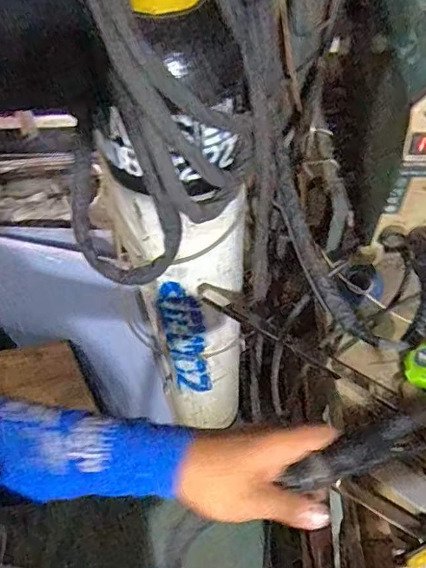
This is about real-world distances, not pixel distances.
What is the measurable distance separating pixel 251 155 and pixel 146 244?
0.23m

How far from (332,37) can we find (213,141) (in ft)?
0.92

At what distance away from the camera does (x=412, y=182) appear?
0.56 metres

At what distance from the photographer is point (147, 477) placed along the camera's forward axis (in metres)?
0.38

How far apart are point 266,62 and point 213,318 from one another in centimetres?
48.6

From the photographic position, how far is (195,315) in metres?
0.95

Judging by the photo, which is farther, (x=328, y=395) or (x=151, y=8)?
(x=328, y=395)

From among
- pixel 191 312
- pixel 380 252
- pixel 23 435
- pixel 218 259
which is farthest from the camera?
pixel 191 312

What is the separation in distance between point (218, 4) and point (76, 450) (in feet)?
1.70

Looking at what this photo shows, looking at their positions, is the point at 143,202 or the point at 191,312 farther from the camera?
the point at 191,312

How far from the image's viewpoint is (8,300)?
1.12 metres

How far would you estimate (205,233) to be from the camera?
766 mm

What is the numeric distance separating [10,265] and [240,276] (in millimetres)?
466

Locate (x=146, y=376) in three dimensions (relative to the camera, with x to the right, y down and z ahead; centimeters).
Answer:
(-15.3, 21.4, 115.3)

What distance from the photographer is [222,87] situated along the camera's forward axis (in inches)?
24.15

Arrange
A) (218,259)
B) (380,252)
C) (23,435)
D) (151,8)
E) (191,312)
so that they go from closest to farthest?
(23,435)
(151,8)
(380,252)
(218,259)
(191,312)

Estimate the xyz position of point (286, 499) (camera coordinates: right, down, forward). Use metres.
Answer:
(0.057, 0.167, 0.378)

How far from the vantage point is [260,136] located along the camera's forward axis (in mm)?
658

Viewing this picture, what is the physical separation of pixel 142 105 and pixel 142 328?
55.9cm

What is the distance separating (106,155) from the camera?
682mm

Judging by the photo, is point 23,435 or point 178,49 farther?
point 178,49

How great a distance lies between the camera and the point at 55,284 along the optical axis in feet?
3.38

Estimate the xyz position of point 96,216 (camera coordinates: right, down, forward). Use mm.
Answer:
(-218, -127, 949)
